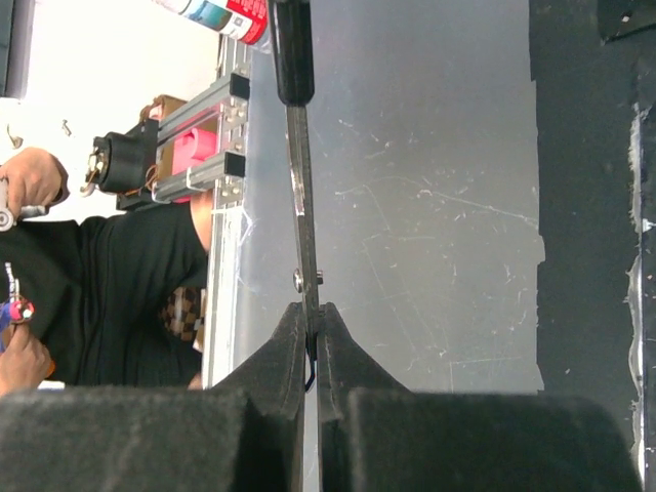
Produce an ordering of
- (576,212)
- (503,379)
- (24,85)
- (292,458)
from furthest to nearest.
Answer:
(24,85) → (503,379) → (576,212) → (292,458)

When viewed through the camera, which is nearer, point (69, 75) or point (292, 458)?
point (292, 458)

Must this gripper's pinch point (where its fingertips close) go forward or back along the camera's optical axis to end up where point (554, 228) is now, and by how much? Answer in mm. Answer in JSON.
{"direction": "forward", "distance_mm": 136}

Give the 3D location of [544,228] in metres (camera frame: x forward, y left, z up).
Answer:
(0.289, -0.140, 0.012)

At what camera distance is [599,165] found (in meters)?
0.268

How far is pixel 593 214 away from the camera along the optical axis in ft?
0.879

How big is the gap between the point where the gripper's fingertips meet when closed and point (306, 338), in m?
0.041

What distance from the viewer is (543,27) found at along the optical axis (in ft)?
0.991

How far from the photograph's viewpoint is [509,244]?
305 mm

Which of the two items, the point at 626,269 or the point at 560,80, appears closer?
the point at 626,269

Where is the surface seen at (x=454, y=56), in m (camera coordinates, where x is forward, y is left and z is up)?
(0.354, -0.100, 0.150)

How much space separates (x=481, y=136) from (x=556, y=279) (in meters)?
0.117

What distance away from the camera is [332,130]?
46.1 centimetres

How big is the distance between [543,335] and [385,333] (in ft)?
0.436

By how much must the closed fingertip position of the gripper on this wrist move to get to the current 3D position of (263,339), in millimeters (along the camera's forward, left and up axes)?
(375, 71, -90)

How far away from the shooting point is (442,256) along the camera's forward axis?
1.136ft

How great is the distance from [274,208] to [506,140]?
0.292m

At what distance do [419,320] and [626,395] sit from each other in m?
0.145

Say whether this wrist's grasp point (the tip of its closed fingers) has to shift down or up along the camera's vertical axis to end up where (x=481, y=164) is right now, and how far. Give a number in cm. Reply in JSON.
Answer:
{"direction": "up", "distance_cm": 8.0}

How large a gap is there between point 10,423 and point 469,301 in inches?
12.62

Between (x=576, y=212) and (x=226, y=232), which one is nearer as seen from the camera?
(x=576, y=212)

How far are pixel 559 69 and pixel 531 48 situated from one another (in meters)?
0.028

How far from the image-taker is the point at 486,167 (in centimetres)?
32.4

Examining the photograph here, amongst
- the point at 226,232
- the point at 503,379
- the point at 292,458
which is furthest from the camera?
the point at 226,232

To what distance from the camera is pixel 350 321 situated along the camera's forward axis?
1.362 ft

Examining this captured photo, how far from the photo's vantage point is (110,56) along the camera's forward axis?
174.9 cm

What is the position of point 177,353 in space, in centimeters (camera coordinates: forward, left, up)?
(92.2, 31.5, -22.5)
